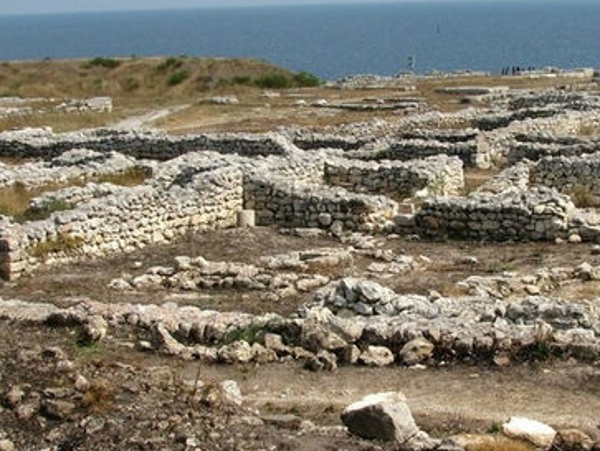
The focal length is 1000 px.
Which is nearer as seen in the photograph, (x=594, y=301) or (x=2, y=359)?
(x=2, y=359)

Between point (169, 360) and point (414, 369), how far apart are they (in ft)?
8.59

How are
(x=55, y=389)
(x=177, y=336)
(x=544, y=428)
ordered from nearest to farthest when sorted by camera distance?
(x=544, y=428) < (x=55, y=389) < (x=177, y=336)

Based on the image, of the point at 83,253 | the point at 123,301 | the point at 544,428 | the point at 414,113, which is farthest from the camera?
the point at 414,113

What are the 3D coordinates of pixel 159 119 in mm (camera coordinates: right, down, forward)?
(-5363, -4064, 38501)

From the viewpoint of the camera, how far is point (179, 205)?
18556 mm

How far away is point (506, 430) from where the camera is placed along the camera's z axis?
8018 mm

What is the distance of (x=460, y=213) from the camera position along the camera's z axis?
1743cm

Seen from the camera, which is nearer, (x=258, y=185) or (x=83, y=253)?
(x=83, y=253)

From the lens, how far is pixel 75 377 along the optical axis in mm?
9684

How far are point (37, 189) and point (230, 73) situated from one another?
111 ft

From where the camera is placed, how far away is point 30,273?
1570 centimetres

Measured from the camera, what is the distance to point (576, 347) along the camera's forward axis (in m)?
9.89

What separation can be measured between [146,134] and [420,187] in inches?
437

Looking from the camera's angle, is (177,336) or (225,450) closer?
(225,450)

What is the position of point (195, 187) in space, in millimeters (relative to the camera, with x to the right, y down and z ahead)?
(-1983, -731, 19227)

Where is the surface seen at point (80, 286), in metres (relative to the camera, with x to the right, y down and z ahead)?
(-3.23, 0.90, 14.89)

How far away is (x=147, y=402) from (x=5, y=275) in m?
7.08

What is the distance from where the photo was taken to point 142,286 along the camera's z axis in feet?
48.1

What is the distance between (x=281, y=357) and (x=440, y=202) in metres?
7.76

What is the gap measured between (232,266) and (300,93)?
32.9 m

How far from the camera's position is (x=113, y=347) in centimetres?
1102

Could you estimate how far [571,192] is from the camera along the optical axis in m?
21.1
